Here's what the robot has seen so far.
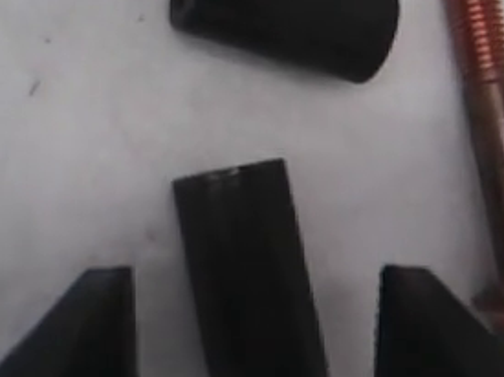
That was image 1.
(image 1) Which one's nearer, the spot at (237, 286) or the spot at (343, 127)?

The spot at (237, 286).

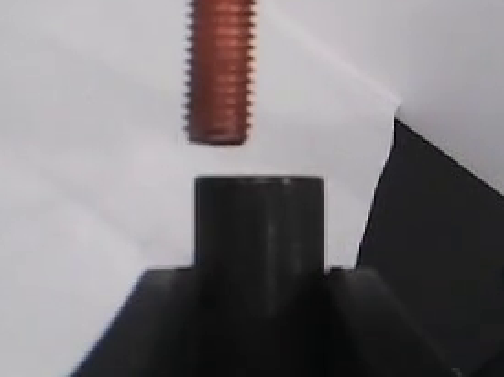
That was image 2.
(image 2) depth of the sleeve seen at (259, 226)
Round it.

4 inches.

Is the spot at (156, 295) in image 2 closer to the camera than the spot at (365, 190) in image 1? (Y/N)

Y.

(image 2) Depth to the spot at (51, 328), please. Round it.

18 inches.

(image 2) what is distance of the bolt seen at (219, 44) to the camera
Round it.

5 inches.

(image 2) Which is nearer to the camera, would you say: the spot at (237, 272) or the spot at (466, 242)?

The spot at (237, 272).

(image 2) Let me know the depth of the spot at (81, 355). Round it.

18 inches.

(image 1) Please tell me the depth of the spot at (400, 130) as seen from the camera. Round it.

6 inches.

